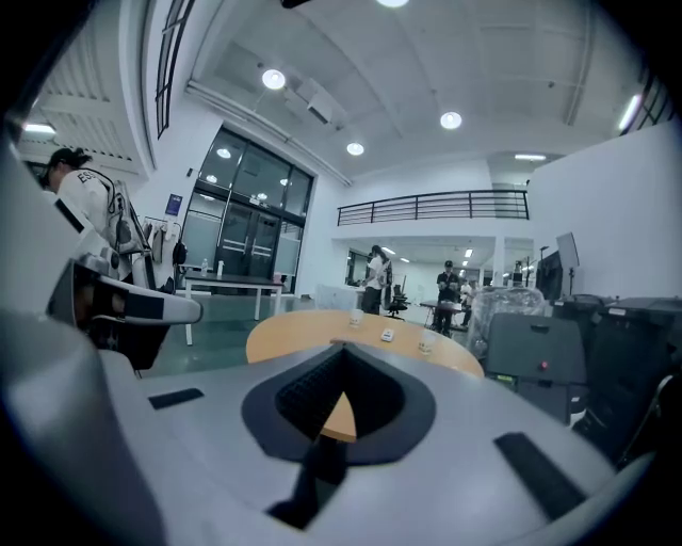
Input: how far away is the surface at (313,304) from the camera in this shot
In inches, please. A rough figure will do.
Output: 177 in.
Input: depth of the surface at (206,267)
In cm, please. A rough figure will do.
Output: 158 cm.
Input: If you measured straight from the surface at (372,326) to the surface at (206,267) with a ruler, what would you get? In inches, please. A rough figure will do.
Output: 77 in.
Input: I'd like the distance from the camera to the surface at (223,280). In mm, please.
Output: 1526 mm.
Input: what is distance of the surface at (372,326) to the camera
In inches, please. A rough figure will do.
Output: 34 in.
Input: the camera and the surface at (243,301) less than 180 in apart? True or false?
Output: True.
